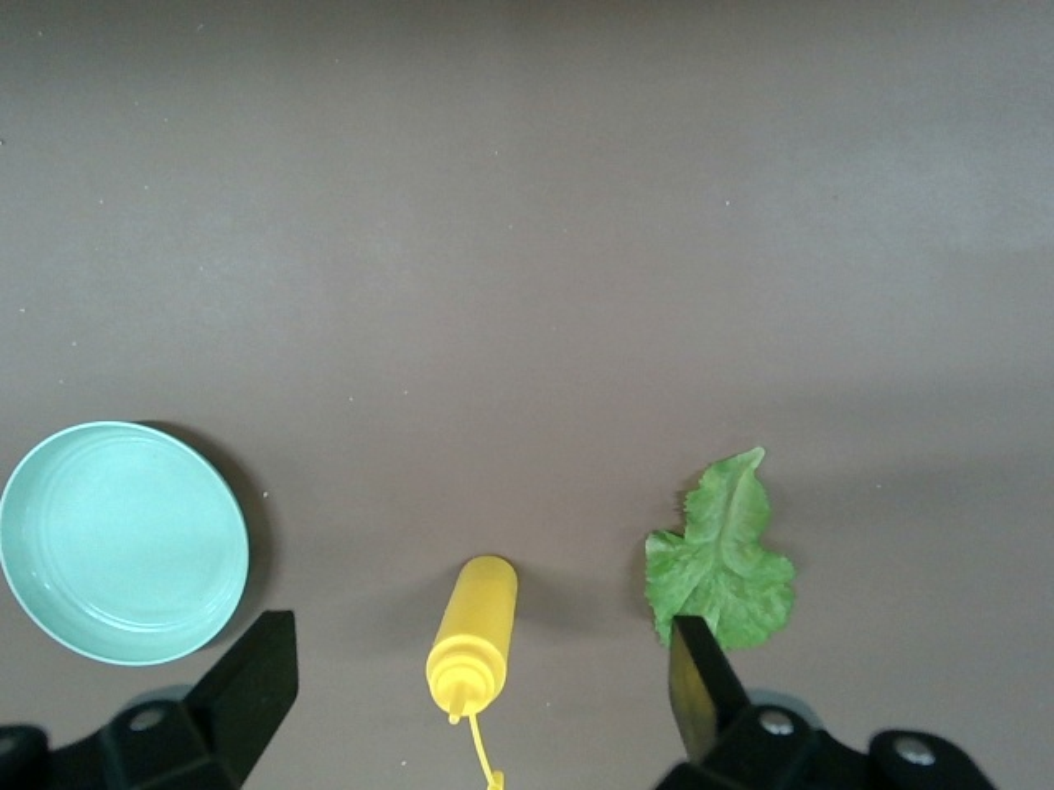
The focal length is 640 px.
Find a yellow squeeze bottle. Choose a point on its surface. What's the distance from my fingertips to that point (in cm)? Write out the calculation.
Where the fingertips would meet: pixel (489, 629), depth ≈ 16.4 cm
Yellow squeeze bottle: pixel (466, 667), depth ≈ 36.1 cm
Forward = object depth - fingertip depth = 36.1 - 16.4 = 19.7 cm
Right of the fingertips ≈ -2.6 cm
Down from the fingertips ≈ 9.4 cm
Total distance = sqrt(forward^2 + right^2 + down^2) = sqrt(19.7^2 + (-2.6)^2 + 9.4^2) = 22.0 cm
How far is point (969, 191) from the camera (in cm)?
45.2
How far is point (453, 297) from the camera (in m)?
0.478
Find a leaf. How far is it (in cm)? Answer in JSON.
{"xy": [712, 571], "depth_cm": 48.6}
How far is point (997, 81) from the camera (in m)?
0.441
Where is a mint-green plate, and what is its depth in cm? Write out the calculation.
Position in the image: (122, 530)
Edges: (124, 423), (124, 664)
Size in pixels = 664 - 423 = 241 px
True size ≈ 19.7 cm
Depth = focal length * true size / size in pixels = 640 * 19.7 / 241 = 52.3 cm
